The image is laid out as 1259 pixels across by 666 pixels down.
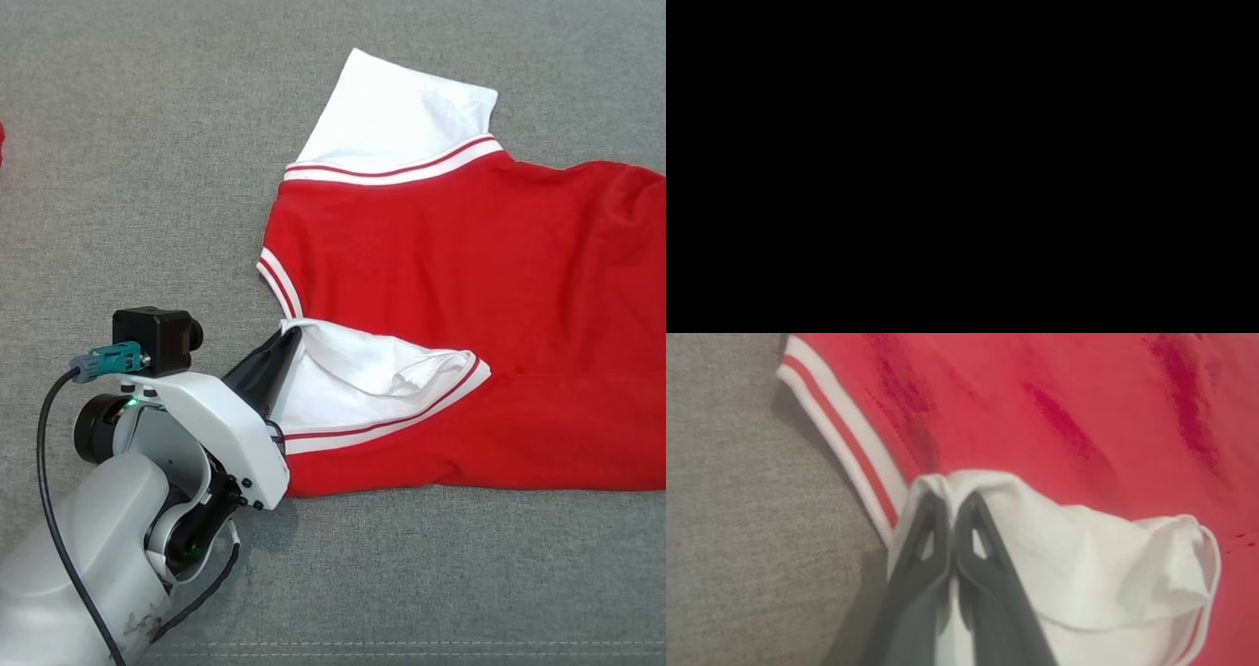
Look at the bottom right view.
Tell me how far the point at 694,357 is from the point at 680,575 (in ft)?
0.229

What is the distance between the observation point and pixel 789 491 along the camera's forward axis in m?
0.128

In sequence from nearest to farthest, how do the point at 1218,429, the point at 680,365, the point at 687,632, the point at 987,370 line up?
the point at 687,632
the point at 680,365
the point at 987,370
the point at 1218,429

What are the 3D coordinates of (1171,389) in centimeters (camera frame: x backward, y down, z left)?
(-24.1, -6.2, -11.7)

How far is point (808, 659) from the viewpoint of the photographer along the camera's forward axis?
0.369 feet

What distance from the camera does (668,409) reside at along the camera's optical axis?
122 millimetres

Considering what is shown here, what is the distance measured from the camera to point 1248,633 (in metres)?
0.173

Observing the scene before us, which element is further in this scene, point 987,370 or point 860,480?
point 987,370

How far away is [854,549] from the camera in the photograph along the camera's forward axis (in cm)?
12.9

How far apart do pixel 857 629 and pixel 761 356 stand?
9.5cm

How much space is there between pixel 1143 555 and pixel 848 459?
102 mm

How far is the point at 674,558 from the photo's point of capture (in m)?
0.107

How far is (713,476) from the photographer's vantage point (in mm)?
120

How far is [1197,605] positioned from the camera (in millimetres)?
146

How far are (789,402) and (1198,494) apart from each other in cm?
18.6

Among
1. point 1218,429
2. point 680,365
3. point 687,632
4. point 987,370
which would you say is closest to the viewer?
point 687,632

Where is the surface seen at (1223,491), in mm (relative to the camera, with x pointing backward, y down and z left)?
(-220, -4, -133)

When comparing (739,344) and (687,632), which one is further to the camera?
(739,344)

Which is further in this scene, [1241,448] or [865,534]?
[1241,448]

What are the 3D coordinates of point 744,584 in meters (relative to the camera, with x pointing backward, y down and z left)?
(-0.112, 0.022, 0.055)

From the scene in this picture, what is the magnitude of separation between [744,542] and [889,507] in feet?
0.134

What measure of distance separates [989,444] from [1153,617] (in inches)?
3.06

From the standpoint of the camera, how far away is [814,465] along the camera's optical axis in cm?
13.4
